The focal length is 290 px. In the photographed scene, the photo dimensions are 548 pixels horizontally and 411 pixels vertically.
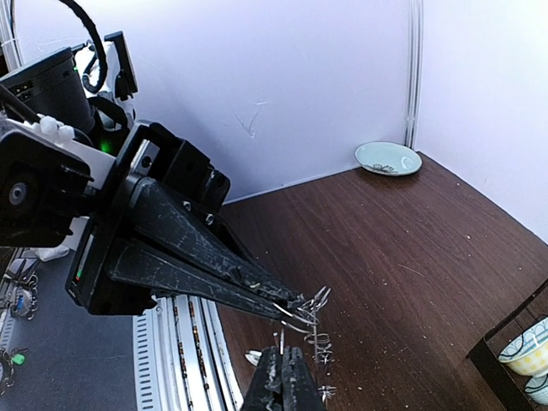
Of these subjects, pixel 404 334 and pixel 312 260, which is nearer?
pixel 404 334

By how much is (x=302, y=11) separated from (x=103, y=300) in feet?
2.289

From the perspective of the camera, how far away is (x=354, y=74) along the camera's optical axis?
2.350 ft

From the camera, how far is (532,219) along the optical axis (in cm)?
50.0

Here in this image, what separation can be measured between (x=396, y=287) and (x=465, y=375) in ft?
0.646

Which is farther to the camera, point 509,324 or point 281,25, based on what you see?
point 281,25

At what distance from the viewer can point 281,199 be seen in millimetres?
709

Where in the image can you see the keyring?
(313, 301)

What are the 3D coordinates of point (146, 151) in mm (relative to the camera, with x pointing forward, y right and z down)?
(132, -64, -25)

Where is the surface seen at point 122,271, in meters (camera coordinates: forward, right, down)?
(0.109, -0.065, 0.029)

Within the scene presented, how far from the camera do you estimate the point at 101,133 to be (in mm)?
204

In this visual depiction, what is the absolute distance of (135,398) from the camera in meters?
0.331

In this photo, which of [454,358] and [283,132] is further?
[283,132]

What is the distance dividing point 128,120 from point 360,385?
421 mm

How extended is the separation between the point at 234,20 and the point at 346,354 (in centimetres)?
67.7

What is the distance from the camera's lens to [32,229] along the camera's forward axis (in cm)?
7.1

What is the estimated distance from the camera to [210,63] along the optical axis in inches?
23.29

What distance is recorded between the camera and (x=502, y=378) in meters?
0.250
